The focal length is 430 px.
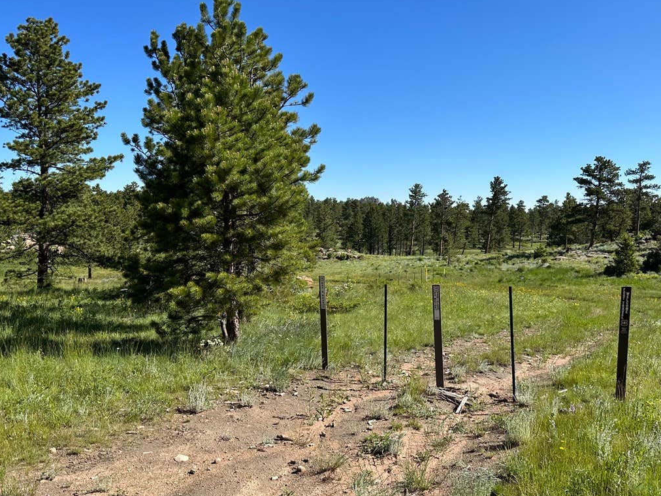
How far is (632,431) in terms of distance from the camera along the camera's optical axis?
515 cm

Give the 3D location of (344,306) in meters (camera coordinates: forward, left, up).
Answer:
(17.25, -0.57, -2.39)

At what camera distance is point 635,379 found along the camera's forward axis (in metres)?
7.79

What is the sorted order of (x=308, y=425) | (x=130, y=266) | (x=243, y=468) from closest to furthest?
(x=243, y=468) < (x=308, y=425) < (x=130, y=266)

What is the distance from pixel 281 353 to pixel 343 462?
16.6 feet

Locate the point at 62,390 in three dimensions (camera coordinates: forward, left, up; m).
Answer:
(6.66, 4.15, -2.21)

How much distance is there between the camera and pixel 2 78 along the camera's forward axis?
2123 centimetres

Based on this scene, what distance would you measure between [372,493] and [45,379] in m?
5.69

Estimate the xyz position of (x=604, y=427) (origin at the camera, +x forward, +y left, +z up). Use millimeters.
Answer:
(4916, -3252, -2135)

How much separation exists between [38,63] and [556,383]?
25781 mm

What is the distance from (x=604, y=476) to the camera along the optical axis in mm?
3849

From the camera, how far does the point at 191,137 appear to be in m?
9.22

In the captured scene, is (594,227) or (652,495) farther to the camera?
(594,227)

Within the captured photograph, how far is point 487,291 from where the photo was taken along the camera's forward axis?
25.7m

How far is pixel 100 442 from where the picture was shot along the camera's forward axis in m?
5.46

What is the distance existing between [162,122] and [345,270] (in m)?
43.1

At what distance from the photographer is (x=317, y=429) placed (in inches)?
245

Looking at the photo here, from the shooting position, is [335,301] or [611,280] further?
[611,280]

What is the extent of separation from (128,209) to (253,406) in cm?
6278

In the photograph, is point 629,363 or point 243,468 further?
point 629,363

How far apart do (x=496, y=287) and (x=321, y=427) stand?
28.5 m

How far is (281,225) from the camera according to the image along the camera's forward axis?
10.1 meters

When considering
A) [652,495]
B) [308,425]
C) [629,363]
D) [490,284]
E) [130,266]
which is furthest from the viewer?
[490,284]
